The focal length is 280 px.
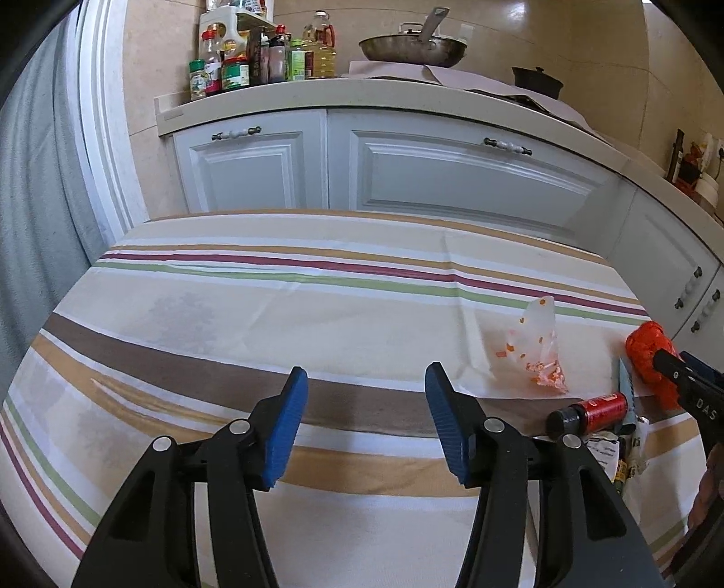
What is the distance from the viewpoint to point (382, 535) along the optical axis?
100 millimetres

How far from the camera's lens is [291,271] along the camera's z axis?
0.797 feet

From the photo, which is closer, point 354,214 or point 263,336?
point 263,336

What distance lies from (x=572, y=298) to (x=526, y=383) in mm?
143

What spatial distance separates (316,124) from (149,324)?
1.613 ft

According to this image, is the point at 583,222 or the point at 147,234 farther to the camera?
the point at 583,222

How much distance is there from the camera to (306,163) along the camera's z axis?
1.777ft

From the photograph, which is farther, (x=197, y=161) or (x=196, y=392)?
(x=197, y=161)

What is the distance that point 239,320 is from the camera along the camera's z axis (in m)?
0.197

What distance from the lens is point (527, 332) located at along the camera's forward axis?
176 mm

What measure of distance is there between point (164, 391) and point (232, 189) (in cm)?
57.4

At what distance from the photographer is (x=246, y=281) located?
9.09 inches

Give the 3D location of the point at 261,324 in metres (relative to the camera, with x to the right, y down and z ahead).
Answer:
(-0.077, 0.015, 0.195)

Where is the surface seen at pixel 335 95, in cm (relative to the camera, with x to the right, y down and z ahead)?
(-6.1, -41.0, 42.9)

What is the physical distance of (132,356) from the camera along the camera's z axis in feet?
0.528

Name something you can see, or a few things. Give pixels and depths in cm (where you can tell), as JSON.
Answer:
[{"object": "red bag", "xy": [647, 357]}, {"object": "bottle", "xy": [593, 409], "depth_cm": 12.3}, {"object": "grey curtain", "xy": [32, 203]}, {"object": "wok", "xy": [412, 45]}]

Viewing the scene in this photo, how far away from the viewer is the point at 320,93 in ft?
1.394

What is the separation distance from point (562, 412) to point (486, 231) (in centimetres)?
25.1
